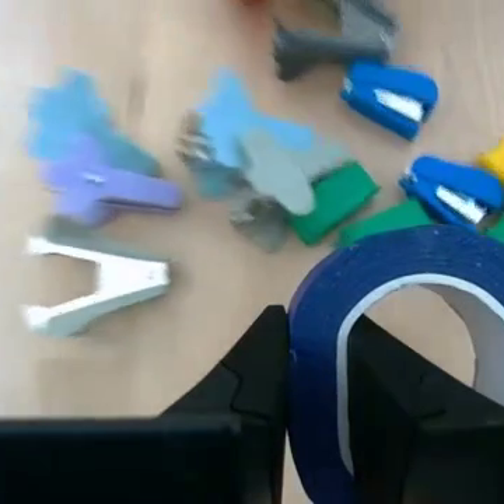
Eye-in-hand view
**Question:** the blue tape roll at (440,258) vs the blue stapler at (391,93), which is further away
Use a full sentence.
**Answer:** From the camera's viewpoint, the farther of the blue tape roll at (440,258) and the blue stapler at (391,93) is the blue stapler.

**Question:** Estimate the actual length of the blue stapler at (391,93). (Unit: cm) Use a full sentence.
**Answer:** The estimated length of the blue stapler at (391,93) is 3.9 cm.

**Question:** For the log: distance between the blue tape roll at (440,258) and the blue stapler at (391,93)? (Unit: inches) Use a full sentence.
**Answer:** The distance from the blue tape roll at (440,258) to the blue stapler at (391,93) is 4.8 in.

